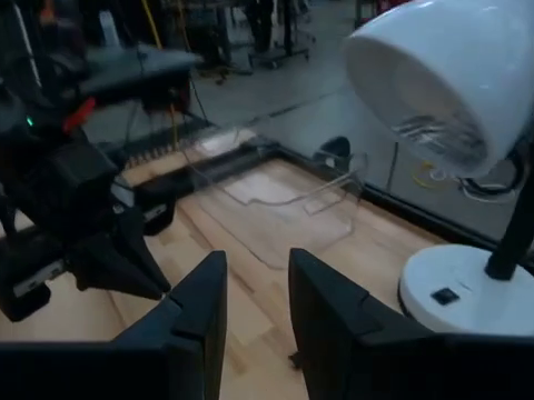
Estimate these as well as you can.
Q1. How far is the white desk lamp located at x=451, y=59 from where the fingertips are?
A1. 17.3 cm

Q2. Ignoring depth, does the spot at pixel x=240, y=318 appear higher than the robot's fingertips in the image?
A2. no

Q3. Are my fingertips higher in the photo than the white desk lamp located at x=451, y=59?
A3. no

